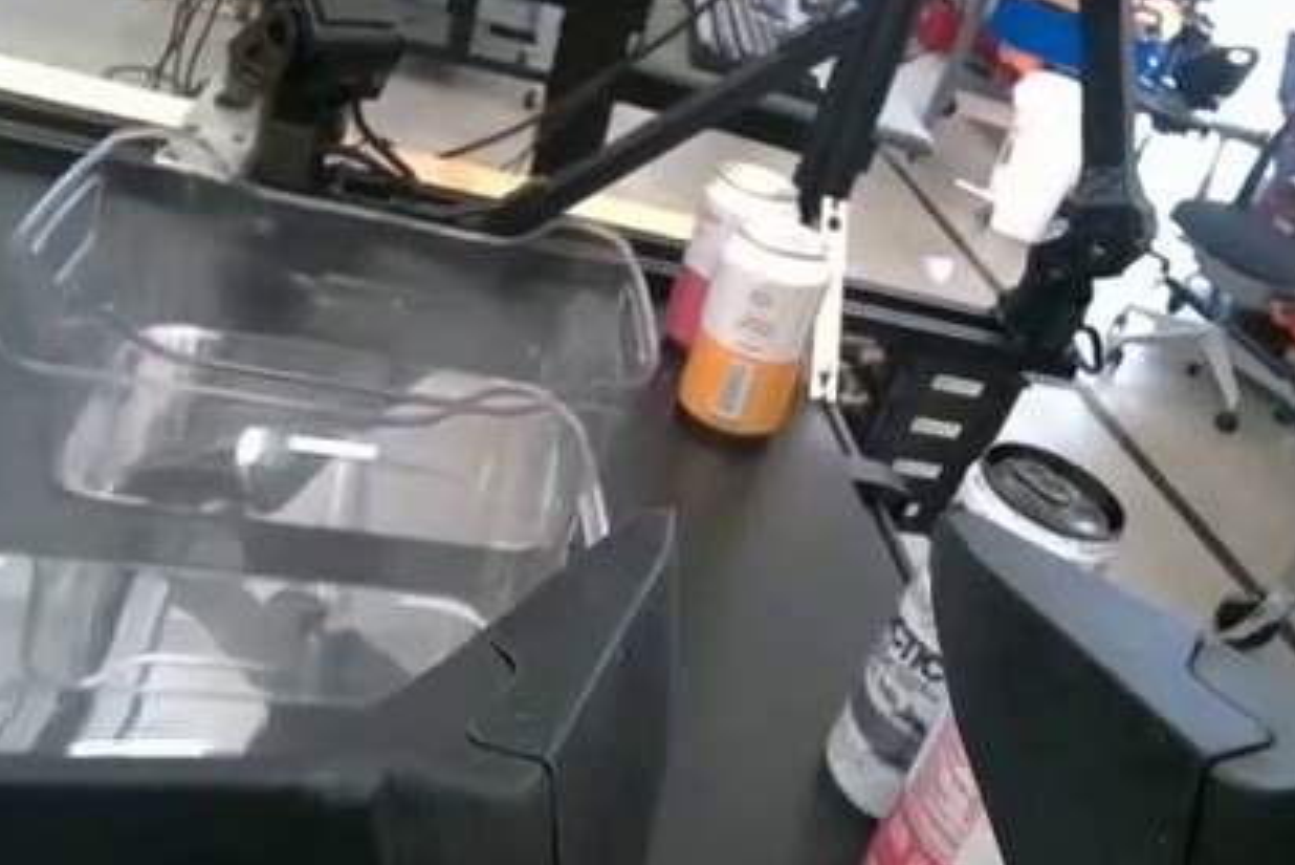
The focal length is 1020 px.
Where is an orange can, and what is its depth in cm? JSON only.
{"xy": [768, 284], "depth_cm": 62.2}
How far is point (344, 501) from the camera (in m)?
0.498
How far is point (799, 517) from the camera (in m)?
0.626
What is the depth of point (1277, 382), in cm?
350.7
